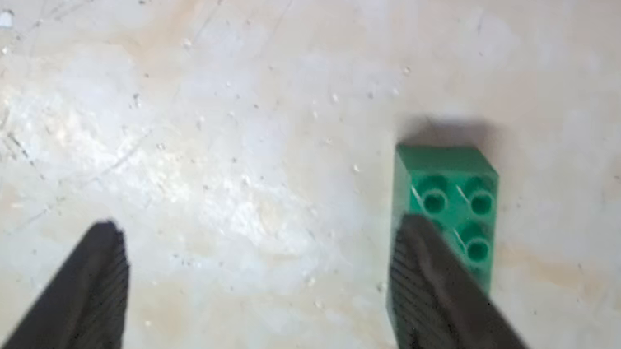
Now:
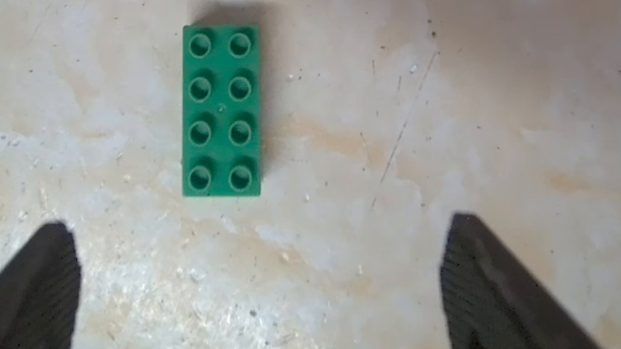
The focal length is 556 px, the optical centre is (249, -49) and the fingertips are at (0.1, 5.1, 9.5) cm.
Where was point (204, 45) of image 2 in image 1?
[439, 196]
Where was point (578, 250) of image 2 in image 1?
out of view
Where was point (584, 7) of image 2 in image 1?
out of view
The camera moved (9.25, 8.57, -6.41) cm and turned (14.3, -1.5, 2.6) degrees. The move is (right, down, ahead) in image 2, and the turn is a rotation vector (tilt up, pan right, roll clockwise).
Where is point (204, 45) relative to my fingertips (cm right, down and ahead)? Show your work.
Match in image 1: (439, 196)
Lens distortion: small
Without the rotation = (439, 196) rotated by (-14.3, 1.5, -2.6) degrees = (504, 379)
Shift in y = 379 − 45 = 334 px
Pixels from centre = 379 − (-49) = 428 px
Depth = (focal length × move down − pixels from centre × move ahead) ÷ shift = (556 × 8.57 − 428 × (-6.41)) ÷ 334 = (4764.92 − (-2743.48)) ÷ 334 = 7508.4 ÷ 334 = 22.5 cm
Right of the camera ≈ -1.8 cm
Down from the camera ≈ 3.6 cm
Offset = (right, down, depth) − fingertips = (-1.8, 3.6, 22.5) − (0.1, 5.1, 9.5) = (-1.9, -1.5, 13.0) cm
Between the fingers? no
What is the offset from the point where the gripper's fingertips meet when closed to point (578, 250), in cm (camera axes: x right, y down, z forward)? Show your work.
Match in image 1: out of view, so can't triangulate
Estimated depth ≈ 23.9 cm
Right of the camera ≈ 14.2 cm
Down from the camera ≈ 12.0 cm
Offset = (right, down, depth) − fingertips = (14.2, 12.0, 23.9) − (0.1, 5.1, 9.5) = (14.1, 6.9, 14.4) cm
Between the fingers? no
